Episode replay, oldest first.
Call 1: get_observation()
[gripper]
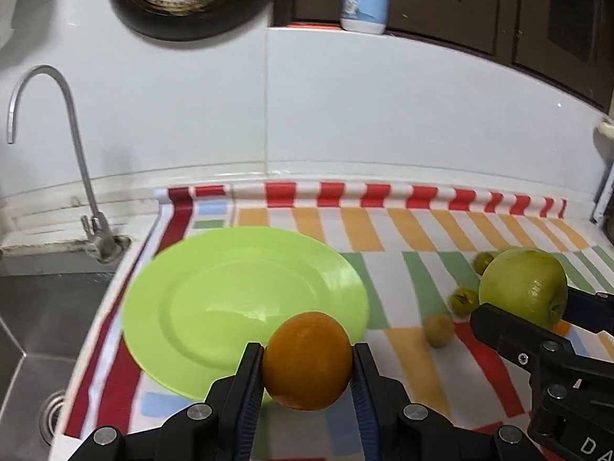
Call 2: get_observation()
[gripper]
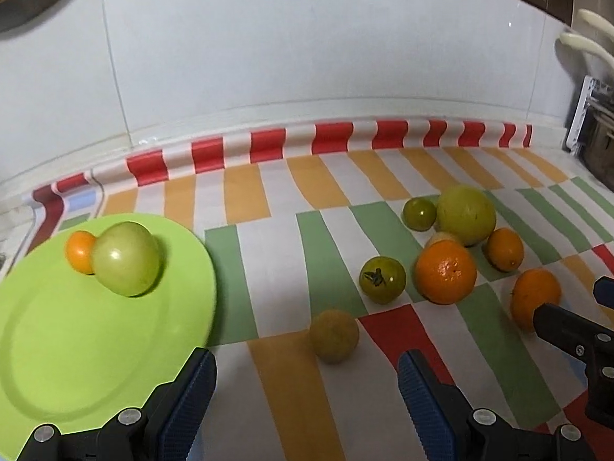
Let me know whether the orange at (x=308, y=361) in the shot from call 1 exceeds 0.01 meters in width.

Yes

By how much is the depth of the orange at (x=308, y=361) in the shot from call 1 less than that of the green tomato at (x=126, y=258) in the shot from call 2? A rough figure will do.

0.08 meters

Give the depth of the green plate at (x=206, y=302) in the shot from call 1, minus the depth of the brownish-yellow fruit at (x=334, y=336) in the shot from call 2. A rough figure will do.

0.12 meters

